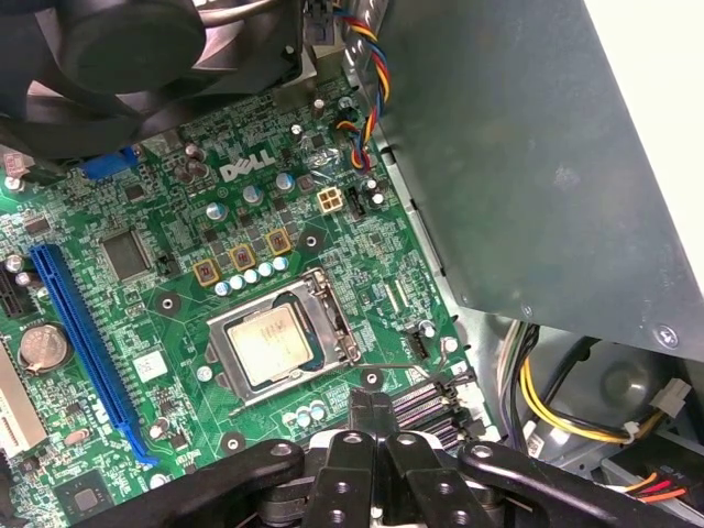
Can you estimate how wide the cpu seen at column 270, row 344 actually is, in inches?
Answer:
around 1.3in
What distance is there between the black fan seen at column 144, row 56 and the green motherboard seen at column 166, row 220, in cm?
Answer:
around 10.5cm
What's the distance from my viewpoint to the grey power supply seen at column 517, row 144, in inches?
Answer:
around 4.8in
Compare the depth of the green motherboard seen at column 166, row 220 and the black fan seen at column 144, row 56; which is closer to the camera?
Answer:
the black fan
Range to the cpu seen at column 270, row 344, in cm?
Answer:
around 20.8cm
